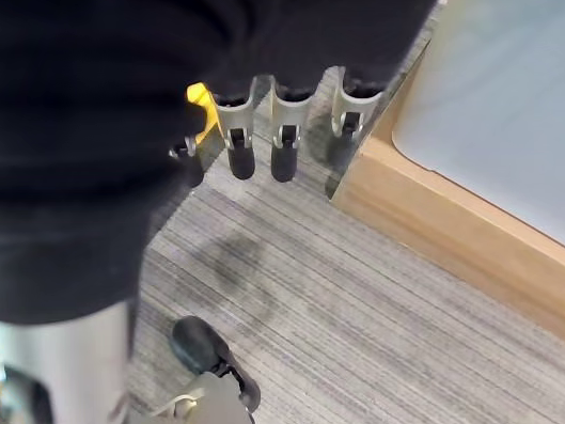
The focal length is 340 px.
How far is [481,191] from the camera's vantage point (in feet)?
1.634

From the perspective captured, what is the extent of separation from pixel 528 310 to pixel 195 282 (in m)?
0.558

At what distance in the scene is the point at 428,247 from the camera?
2.015 ft

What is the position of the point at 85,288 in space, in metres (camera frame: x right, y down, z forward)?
(-0.036, 0.014, 0.058)

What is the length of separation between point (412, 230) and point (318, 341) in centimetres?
24.7

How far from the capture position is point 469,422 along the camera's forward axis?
0.543m

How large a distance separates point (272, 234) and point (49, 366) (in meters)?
0.552

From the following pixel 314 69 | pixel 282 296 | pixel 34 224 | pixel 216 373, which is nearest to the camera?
pixel 34 224

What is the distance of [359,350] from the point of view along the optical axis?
0.558 meters

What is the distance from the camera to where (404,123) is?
474 millimetres

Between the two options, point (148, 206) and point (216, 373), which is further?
point (216, 373)

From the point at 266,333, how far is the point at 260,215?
0.691 feet

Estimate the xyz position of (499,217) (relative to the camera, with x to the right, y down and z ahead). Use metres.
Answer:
(0.301, 0.009, 0.512)

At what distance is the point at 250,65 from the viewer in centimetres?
8.2

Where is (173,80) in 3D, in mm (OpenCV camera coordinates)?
(-20, -23, 60)

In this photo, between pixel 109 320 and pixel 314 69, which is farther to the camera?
pixel 314 69

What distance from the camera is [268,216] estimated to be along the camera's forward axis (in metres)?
0.623

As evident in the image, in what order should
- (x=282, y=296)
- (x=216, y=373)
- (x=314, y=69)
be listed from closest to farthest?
(x=314, y=69) < (x=216, y=373) < (x=282, y=296)

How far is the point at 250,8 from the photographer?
6.3 centimetres

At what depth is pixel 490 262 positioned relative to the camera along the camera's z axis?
1.862ft

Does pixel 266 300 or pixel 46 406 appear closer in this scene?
pixel 46 406

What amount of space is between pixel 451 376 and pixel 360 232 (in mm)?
272
